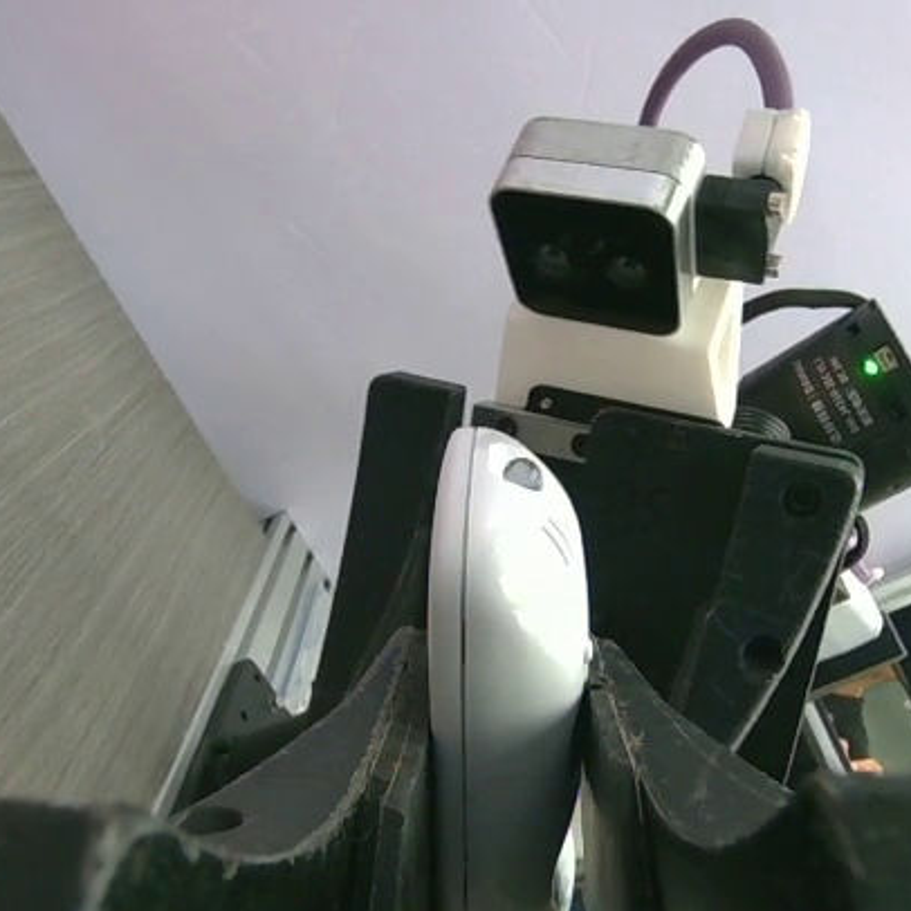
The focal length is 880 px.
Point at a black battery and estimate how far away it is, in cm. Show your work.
Pixel: (844, 387)
Edge pixels: (801, 342), (891, 495)
Apparent size = √((891 - 801)² + (495 - 342)²) = 178 px
Physical size ≈ 5.2 cm
Depth = focal length × physical size / apparent size = 880 × 5.2 / 178 = 25.7 cm
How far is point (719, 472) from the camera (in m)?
0.196
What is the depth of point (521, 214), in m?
0.188
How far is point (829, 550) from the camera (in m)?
0.176
